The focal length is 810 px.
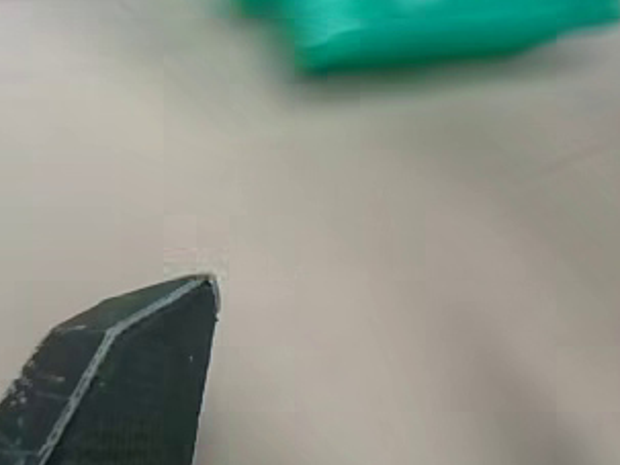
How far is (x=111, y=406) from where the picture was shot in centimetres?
7.2

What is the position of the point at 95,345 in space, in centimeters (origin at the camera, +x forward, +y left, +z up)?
(7.4, 1.9, -1.0)

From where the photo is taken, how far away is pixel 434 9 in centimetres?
23.1

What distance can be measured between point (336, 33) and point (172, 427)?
158 millimetres

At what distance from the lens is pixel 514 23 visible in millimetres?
244

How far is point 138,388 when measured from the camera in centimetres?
7.8

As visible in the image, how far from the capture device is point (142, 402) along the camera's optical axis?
7.9 cm

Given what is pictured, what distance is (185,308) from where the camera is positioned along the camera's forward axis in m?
0.09

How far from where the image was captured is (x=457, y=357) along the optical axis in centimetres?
16.3

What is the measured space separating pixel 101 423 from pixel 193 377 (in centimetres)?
2.4

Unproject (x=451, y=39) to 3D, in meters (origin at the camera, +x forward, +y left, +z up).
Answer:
(0.239, -0.042, 0.058)

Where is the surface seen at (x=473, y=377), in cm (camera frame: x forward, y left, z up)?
(15.9, -3.3, -2.9)

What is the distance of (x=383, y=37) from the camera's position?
0.752 ft

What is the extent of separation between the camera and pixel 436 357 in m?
0.16
